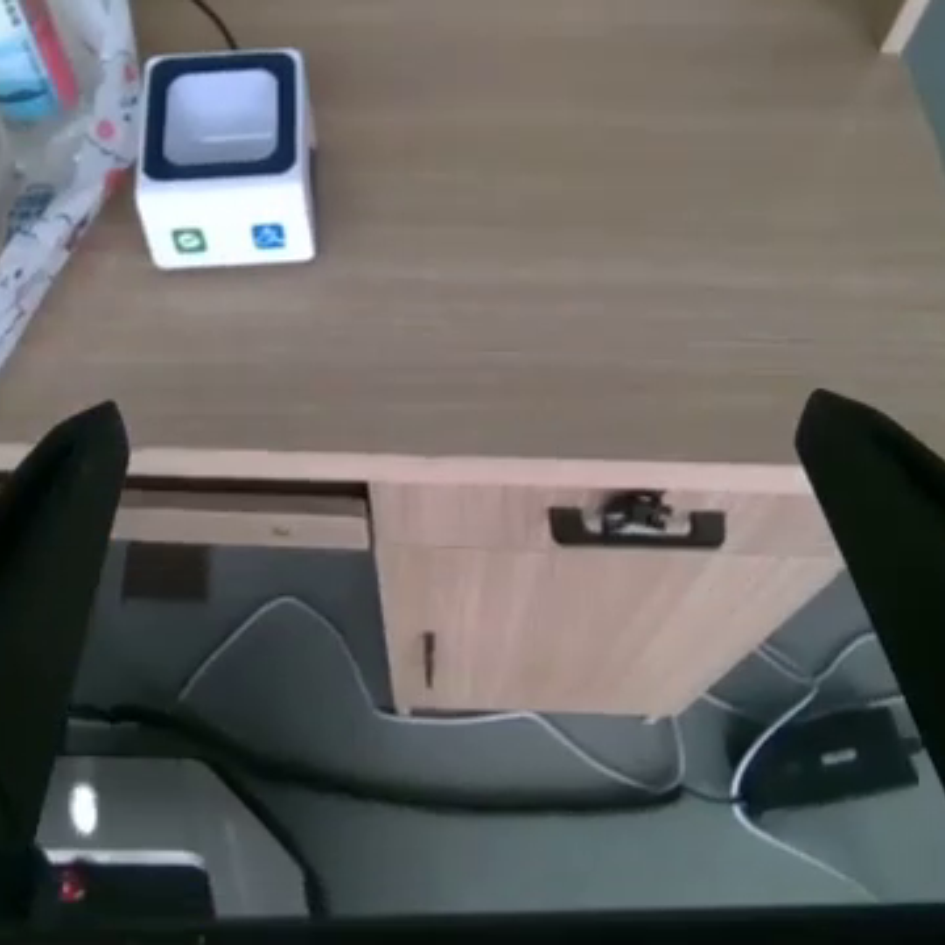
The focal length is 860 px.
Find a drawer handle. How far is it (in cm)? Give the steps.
Pixel: (641, 523)
Endpoints: (549, 519), (723, 519)
Size in pixels = 723 - 549 = 174 px
True size ≈ 10.0 cm
Distance from the camera = focal length * true size / size in pixels = 860 * 10.0 / 174 = 49.4 cm
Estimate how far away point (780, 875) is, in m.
1.000
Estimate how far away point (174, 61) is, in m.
0.510
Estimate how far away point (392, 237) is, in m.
0.530
